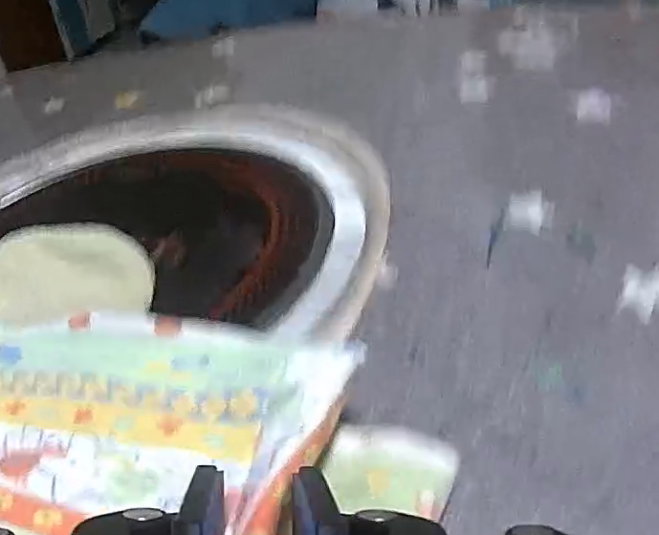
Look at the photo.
Where along the depth axis is the surface at <7, 44>, counting from the camera? 242.5 cm
Which is farther away in this picture, the surface at <651, 402> or the surface at <224, 325>? The surface at <224, 325>
What's the depth to the surface at <386, 420>? 22.3 cm
